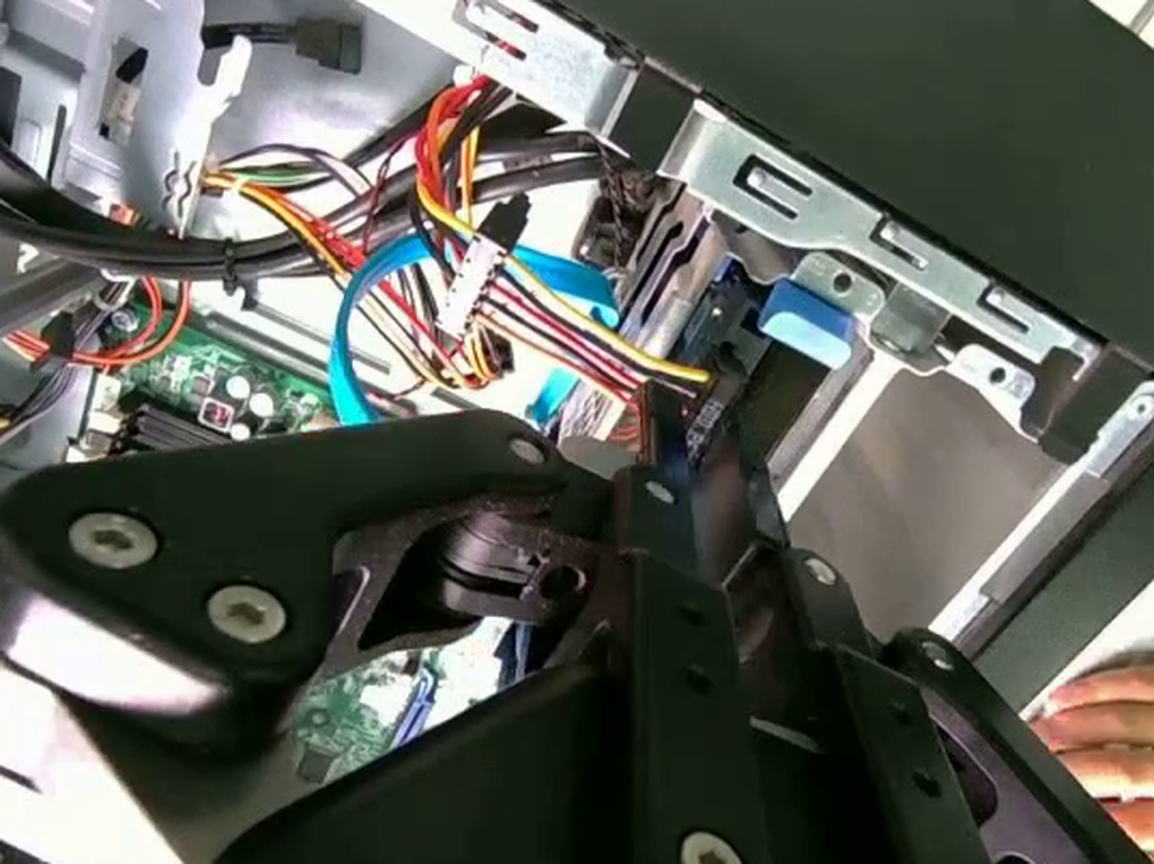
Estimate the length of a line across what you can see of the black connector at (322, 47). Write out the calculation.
Real span ≈ 2.0 cm
Edge pixels: (295, 47), (362, 47)
Apparent span = 362 − 295 = 67 px
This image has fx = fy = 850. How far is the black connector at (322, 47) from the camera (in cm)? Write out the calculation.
Distance = focal length × real span ÷ apparent span = 850 × 2.0 ÷ 67 = 25.4 cm
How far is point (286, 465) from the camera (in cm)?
8.7
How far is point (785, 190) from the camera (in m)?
0.134
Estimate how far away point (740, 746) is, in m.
0.079
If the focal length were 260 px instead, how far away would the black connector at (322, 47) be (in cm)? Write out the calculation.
Distance = focal length × real span ÷ apparent span = 260 × 2.0 ÷ 67 = 7.8 cm
